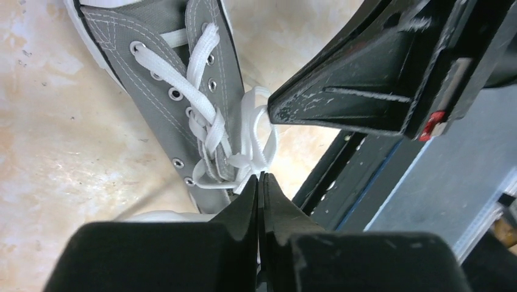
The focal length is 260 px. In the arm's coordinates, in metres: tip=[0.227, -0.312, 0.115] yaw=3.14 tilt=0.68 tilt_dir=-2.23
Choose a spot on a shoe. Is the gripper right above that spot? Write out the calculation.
Shoe: at (158, 42)
Going straight down, the gripper lands at: (243, 161)
Offset right in the picture ≈ -0.041 m
Offset up in the picture ≈ 0.074 m
Picture right, in the arm's axes = (cos(yaw), sin(yaw)) = (cos(3.14), sin(3.14)) = (-1.000, 0.002)
Picture up, in the arm's axes = (-sin(yaw), cos(yaw)) = (-0.002, -1.000)
Move = offset right * picture right + offset up * picture up = -0.041 * (-1.000, 0.002) + 0.074 * (-0.002, -1.000) = (0.041, -0.074) m
Goal = tip + move = (0.227, -0.312) + (0.041, -0.074) = (0.268, -0.386) m
Length of the move = sqrt(0.041^2 + (-0.074)^2) = 0.085 m
Lined up (within 0.02 m)? 0.085 >= 0.02, so no
